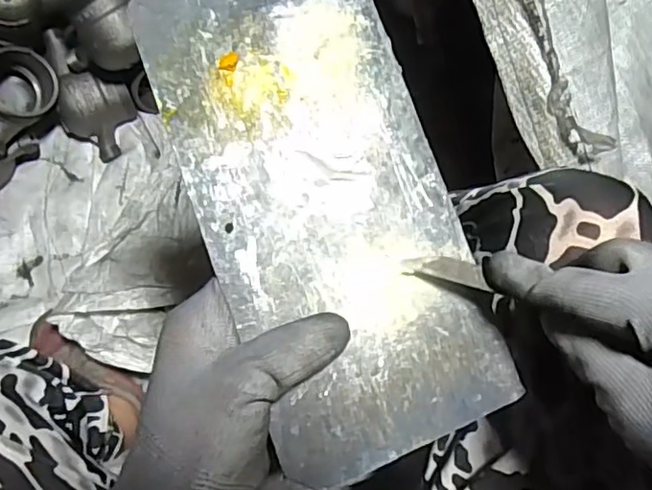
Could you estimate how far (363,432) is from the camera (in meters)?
0.263

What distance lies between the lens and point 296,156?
0.273 m

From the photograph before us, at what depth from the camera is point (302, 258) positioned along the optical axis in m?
0.267

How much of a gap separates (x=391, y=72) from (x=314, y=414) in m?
0.167

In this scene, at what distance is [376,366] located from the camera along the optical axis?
26.8cm

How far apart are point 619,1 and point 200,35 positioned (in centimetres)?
44.0

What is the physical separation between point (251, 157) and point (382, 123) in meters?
0.067

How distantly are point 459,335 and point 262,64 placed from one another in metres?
0.157

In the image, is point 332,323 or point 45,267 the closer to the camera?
point 332,323

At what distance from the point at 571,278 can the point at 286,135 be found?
0.137m

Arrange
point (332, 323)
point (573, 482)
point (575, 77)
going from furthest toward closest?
1. point (575, 77)
2. point (573, 482)
3. point (332, 323)

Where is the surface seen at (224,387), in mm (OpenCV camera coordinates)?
(-38, 53, 225)

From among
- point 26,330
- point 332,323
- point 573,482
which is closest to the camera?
point 332,323

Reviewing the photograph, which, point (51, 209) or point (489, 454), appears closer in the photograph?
point (489, 454)

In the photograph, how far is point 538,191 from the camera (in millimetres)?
343

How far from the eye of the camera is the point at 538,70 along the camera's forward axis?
1.479ft

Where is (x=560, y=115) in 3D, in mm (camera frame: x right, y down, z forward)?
(181, -100, 458)

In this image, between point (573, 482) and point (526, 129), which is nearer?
point (573, 482)

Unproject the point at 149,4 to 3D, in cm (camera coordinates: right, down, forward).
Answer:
(-7.9, -10.8, 26.7)

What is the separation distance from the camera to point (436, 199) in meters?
0.291

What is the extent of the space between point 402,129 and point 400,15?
383 mm

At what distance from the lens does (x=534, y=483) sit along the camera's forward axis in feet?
1.070

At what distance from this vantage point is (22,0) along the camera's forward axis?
65.0cm
